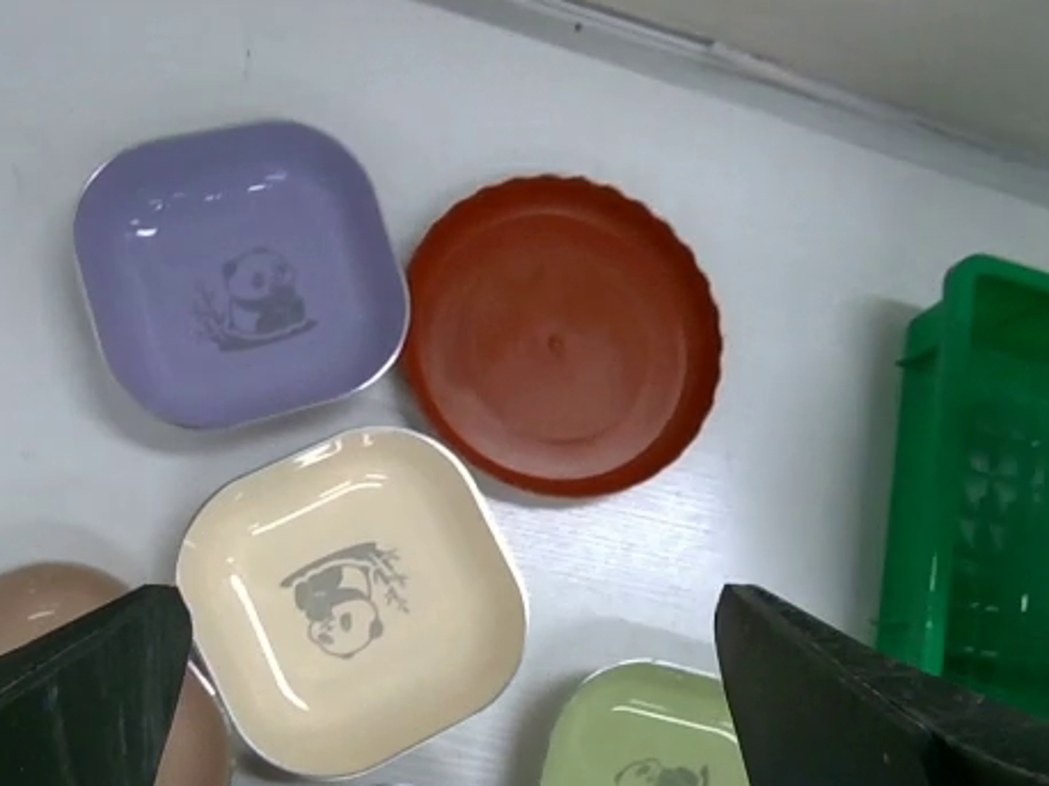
**Question:** If the lavender rounded-square plate at pixel column 239, row 269 had to be moved to sit on the centre marker, should it go left or right?
**Answer:** right

**Question:** Which vertical edge of the picture, right or left, is nearest to the bright green rectangular plastic bin at pixel column 1043, row 583?
**Answer:** right

